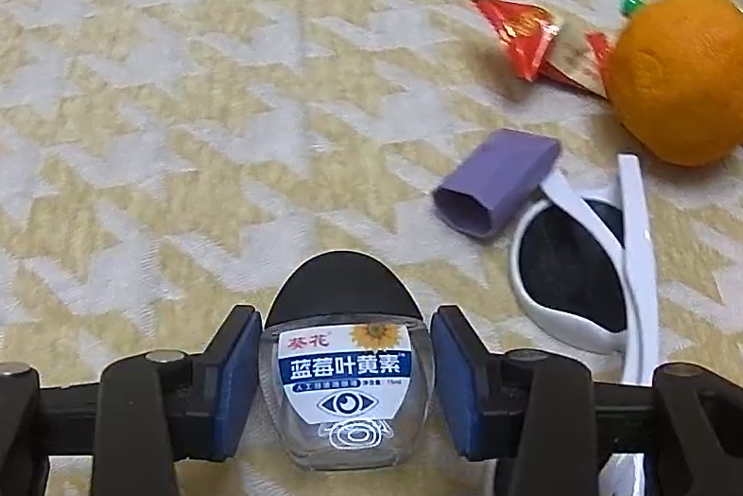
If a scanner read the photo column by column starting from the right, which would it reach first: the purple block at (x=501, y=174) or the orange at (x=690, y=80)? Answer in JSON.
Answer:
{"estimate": "the orange"}
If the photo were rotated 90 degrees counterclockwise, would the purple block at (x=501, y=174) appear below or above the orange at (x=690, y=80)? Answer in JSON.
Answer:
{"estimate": "below"}
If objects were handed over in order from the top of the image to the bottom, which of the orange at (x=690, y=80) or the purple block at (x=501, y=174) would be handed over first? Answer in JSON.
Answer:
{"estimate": "the orange"}
